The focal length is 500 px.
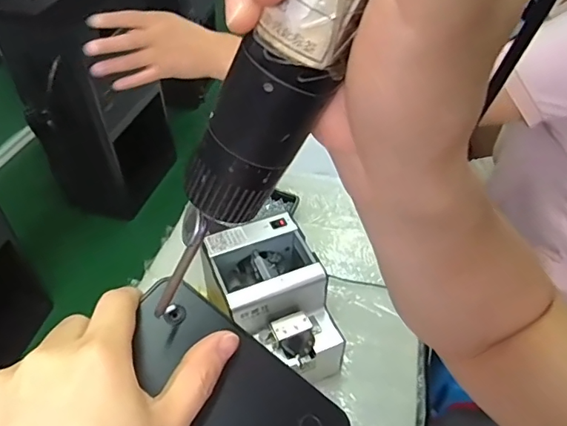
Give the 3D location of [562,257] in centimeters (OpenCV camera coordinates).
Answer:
(51.8, 8.2, 92.4)

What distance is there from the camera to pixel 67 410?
0.197 metres

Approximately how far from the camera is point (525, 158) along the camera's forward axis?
31.86 inches

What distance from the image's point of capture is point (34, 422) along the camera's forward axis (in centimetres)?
19.5

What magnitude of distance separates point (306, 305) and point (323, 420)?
0.371 m

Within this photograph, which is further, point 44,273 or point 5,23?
point 44,273

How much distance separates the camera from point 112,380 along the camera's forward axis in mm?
209

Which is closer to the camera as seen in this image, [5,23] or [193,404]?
[193,404]

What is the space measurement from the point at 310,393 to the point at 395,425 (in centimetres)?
41.1

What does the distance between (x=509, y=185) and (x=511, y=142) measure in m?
0.091

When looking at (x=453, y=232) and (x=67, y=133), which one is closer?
(x=453, y=232)

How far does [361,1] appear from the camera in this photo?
0.133m

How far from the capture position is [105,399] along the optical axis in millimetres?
204

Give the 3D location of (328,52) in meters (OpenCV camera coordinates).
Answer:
(0.013, -0.046, 0.143)

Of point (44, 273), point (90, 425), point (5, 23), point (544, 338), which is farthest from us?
point (44, 273)

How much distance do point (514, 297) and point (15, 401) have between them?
0.254 m

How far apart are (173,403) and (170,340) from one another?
4.8 centimetres

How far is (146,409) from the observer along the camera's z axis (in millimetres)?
218

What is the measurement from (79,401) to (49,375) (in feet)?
0.062

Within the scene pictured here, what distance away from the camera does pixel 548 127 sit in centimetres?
74.2

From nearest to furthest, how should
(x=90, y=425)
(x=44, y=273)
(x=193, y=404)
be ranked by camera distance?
(x=90, y=425)
(x=193, y=404)
(x=44, y=273)

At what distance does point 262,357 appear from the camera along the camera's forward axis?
0.268m

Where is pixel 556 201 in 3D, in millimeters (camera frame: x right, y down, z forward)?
(463, -19, 842)
